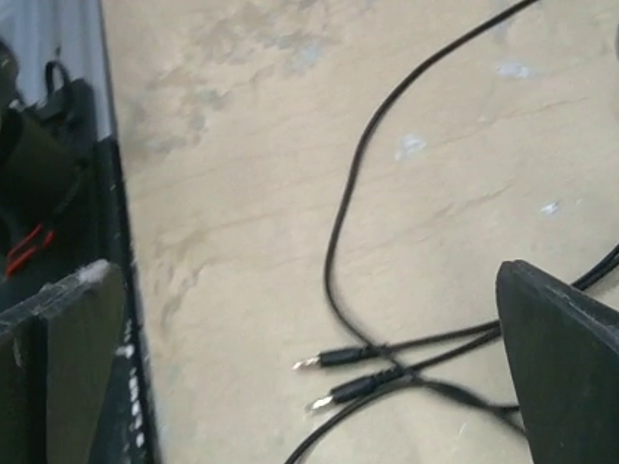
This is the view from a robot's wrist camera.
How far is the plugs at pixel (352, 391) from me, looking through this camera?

around 302 mm

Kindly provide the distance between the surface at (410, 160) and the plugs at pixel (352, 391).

around 127 mm

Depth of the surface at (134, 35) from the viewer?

around 515 mm

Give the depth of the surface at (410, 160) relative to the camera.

around 349 mm

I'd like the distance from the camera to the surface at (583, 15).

around 342 mm

